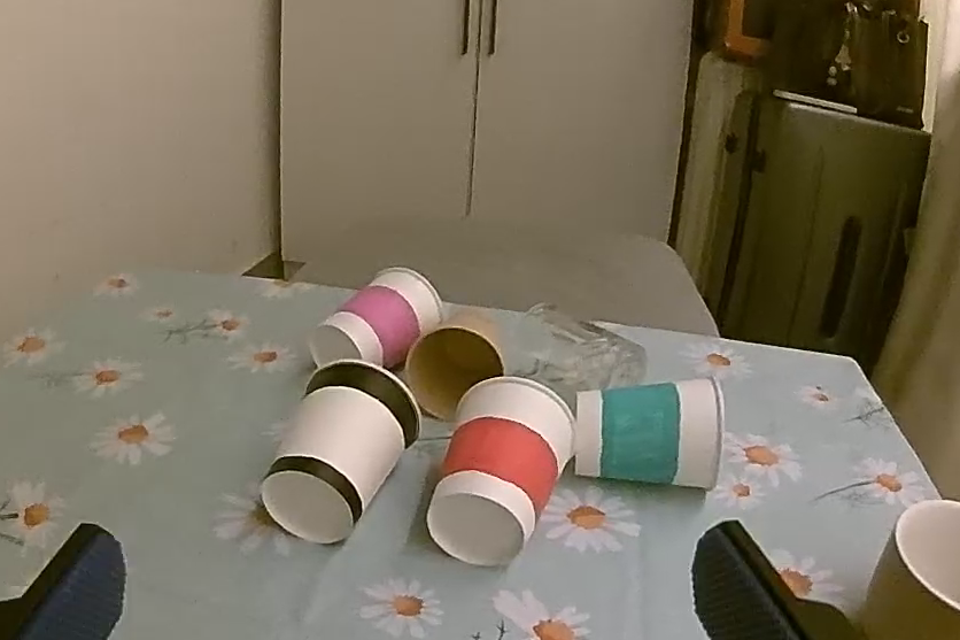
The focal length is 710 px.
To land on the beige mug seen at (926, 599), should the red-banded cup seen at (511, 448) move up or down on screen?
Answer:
down
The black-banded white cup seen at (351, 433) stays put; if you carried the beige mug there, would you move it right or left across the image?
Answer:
left
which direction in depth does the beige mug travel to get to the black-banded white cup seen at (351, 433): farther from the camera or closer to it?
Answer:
farther
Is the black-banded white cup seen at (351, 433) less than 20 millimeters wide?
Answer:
no
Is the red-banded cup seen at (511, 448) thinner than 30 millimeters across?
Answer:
no
